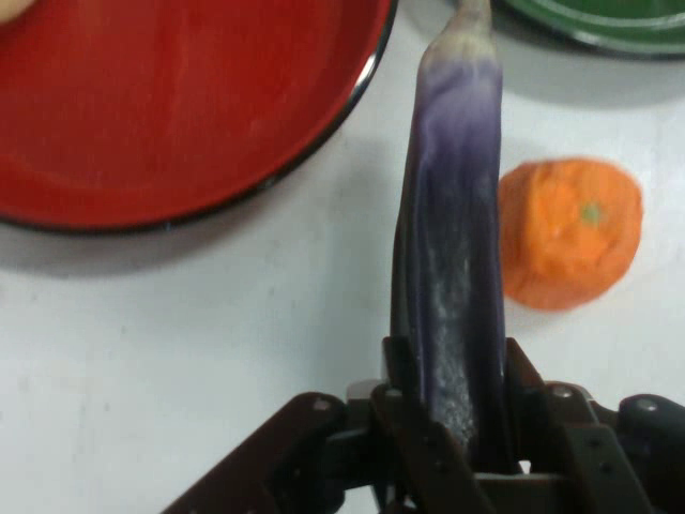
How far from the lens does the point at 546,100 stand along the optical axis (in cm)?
29.9

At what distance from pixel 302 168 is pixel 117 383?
12.2 centimetres

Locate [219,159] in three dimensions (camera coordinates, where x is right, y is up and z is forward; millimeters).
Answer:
(-55, 43, 288)

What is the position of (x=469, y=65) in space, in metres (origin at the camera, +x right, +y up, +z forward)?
(0.035, 0.053, 0.180)

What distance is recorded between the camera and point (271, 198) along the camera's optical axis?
0.948 ft

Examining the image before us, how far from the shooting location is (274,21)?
0.305 m

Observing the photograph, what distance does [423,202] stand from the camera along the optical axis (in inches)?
6.85

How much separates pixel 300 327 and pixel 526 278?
97mm

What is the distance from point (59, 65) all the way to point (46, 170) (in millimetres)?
51

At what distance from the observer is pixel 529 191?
0.773 feet

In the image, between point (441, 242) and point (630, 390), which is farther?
point (630, 390)

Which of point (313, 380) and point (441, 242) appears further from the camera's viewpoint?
point (313, 380)

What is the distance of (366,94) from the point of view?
11.79 inches

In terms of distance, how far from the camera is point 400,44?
11.99 inches

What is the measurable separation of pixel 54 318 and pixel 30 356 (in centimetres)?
1.8

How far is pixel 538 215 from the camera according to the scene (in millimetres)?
232

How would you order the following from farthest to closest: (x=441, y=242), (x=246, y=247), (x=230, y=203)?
(x=246, y=247)
(x=230, y=203)
(x=441, y=242)

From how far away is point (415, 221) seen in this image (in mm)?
173

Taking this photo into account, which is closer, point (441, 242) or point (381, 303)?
point (441, 242)

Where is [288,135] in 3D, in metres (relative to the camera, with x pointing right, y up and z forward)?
(-0.024, 0.052, 0.278)

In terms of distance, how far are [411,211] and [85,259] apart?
6.69 inches

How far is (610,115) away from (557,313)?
96 mm

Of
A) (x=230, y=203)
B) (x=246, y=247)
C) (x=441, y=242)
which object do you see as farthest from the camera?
(x=246, y=247)
